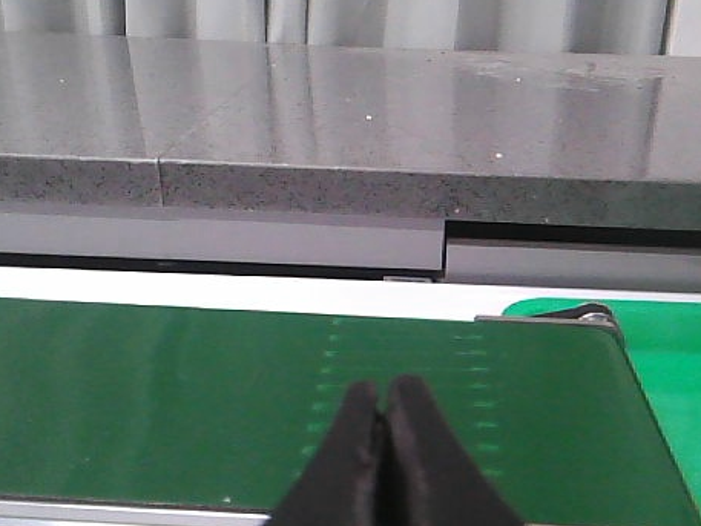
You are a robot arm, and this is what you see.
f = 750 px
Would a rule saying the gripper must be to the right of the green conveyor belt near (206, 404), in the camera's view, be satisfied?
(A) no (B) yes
B
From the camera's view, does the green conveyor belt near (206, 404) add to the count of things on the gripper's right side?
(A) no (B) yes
A
